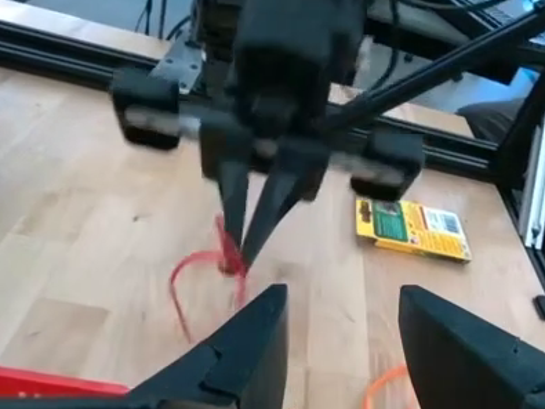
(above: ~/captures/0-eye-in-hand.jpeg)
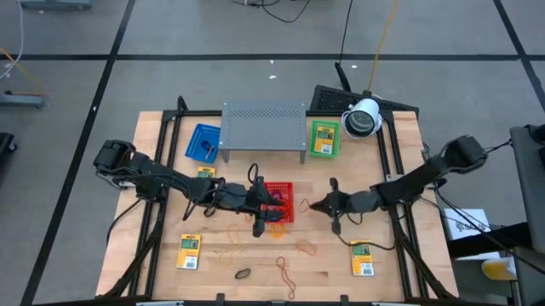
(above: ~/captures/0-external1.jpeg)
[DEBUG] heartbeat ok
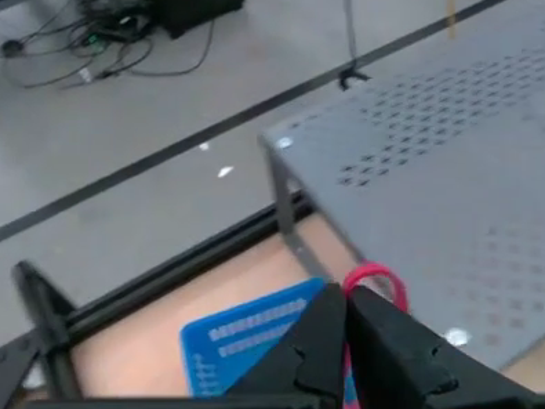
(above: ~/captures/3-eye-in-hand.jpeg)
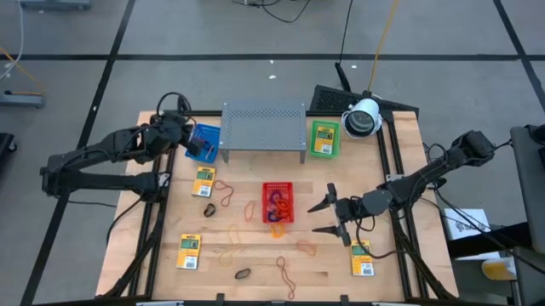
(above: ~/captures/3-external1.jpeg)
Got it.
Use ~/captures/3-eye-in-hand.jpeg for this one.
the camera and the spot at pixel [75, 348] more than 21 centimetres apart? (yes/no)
Yes.
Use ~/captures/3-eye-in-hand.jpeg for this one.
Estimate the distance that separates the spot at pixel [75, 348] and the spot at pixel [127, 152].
152.7 centimetres.
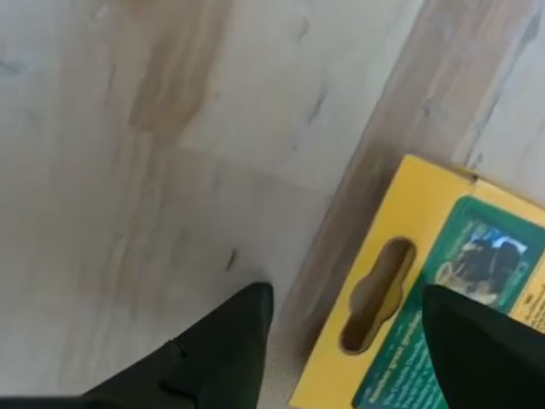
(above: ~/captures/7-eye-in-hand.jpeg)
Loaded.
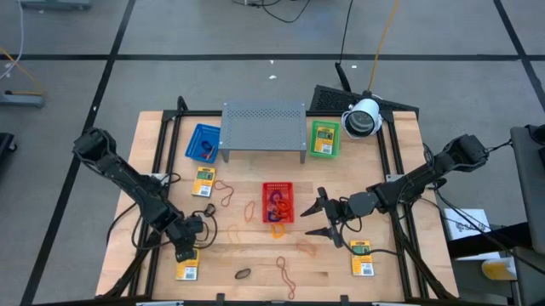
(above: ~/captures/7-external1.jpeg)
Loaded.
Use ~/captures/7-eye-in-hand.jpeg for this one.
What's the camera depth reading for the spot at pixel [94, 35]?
7.5 centimetres.
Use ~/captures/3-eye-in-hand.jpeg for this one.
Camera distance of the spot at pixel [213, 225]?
152.7 centimetres.
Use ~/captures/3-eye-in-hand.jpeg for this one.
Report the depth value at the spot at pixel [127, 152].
182.4 centimetres.
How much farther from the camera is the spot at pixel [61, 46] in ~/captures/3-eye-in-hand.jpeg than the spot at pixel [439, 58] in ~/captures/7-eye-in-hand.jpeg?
234.1 centimetres.
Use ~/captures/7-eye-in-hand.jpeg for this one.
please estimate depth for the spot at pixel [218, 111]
8.3 centimetres.
